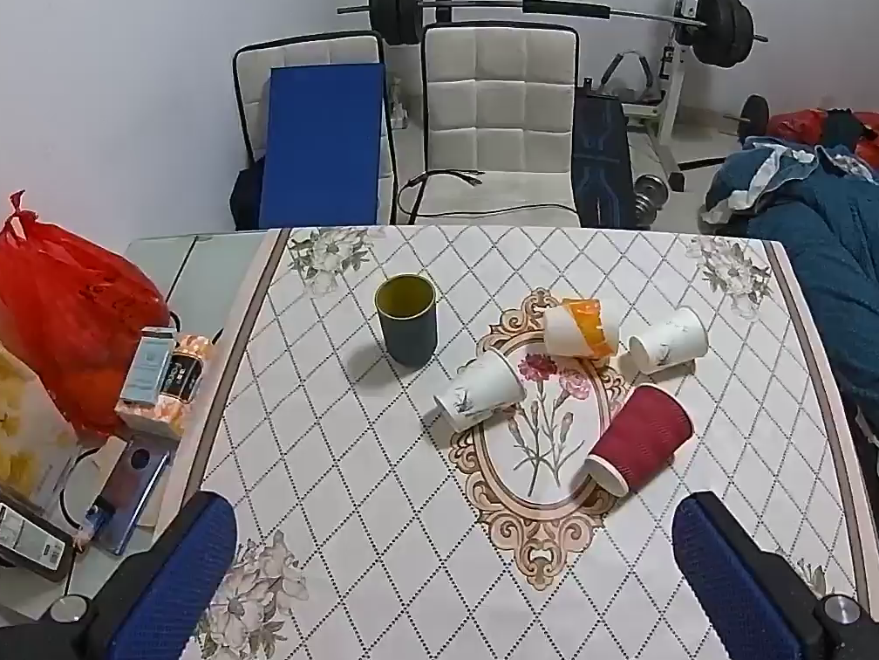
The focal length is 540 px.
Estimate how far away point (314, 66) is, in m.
1.221
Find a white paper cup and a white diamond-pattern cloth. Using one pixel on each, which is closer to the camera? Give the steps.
White paper cup: at (488, 385), depth: about 60.6 cm
White diamond-pattern cloth: at (371, 601), depth: about 51.6 cm
Compare the depths: 51.6 < 60.6
Closer to the camera: white diamond-pattern cloth
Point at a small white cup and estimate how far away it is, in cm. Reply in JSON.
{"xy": [561, 330], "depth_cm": 65.7}
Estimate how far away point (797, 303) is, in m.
0.751
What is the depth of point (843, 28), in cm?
181.5
